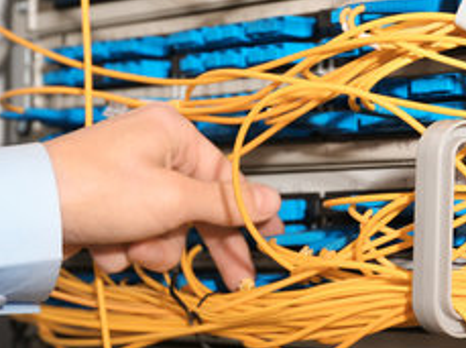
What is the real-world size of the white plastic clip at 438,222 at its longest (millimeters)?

129 millimeters

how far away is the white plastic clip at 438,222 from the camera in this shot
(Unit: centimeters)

90.2 centimeters

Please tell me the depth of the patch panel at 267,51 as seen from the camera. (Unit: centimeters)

106.9 centimeters

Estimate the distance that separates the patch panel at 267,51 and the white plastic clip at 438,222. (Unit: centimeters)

22.6 centimeters

